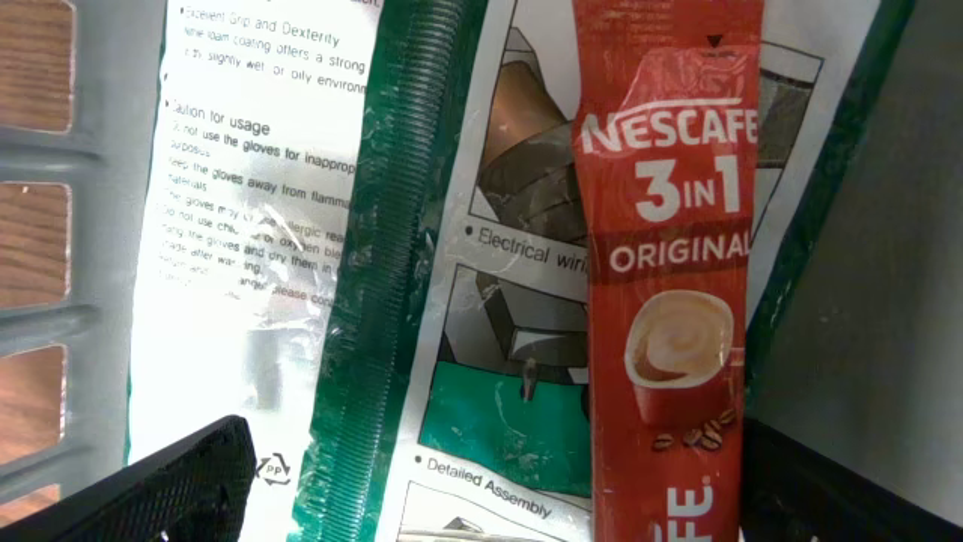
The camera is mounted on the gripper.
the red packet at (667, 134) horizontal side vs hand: right
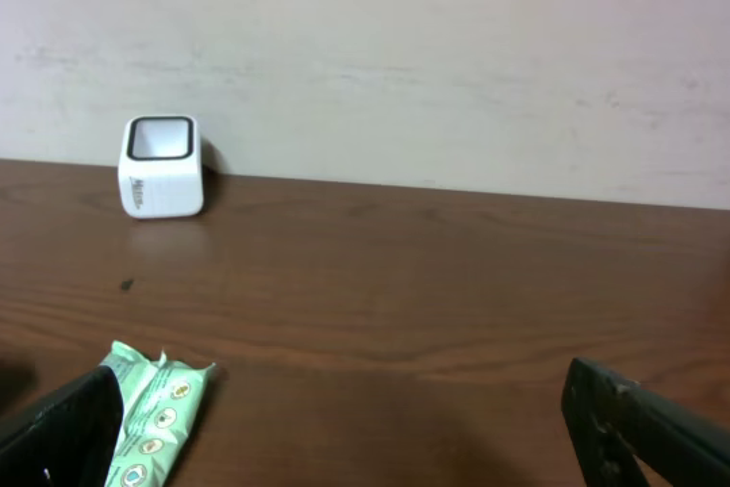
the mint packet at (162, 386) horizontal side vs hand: left
